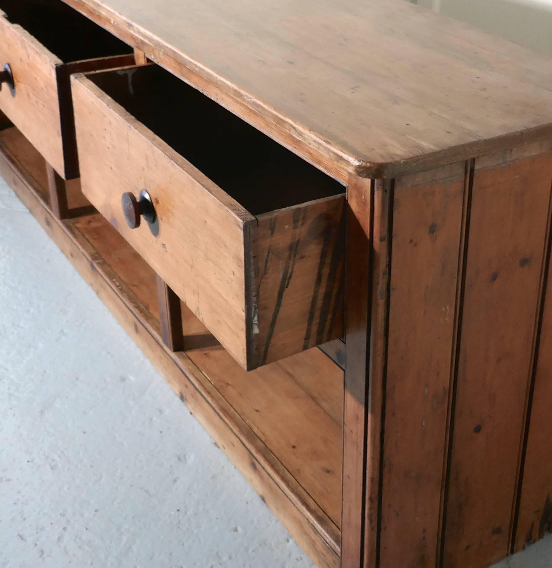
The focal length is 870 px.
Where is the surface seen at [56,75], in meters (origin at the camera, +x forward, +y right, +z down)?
(1.46, -0.37, -0.35)

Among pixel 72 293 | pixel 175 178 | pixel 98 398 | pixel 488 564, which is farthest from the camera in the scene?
pixel 72 293

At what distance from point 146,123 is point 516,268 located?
0.78 meters

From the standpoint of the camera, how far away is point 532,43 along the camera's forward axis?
2461 millimetres

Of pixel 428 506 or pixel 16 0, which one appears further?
pixel 16 0

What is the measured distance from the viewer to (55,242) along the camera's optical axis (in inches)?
89.4

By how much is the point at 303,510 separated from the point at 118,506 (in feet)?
1.09

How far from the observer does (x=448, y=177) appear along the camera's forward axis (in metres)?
0.98

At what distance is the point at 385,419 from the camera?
3.59 ft

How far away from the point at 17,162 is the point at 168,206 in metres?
1.49

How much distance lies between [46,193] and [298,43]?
1220mm

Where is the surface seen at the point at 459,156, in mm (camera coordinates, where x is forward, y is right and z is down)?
(952, 202, -140)

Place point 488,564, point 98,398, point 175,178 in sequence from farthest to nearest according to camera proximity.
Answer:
point 98,398
point 488,564
point 175,178

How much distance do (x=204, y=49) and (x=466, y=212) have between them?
47 cm

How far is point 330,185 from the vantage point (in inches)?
61.7

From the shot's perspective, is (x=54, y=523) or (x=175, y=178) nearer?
(x=175, y=178)

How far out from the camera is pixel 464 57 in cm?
124

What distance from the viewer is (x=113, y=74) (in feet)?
4.82

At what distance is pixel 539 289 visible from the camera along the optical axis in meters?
1.16

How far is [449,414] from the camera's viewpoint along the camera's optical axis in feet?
3.81

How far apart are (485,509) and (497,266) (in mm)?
406

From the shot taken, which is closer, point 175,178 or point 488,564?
point 175,178

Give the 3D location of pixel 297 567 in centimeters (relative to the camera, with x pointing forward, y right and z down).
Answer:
(136, 3, 43)
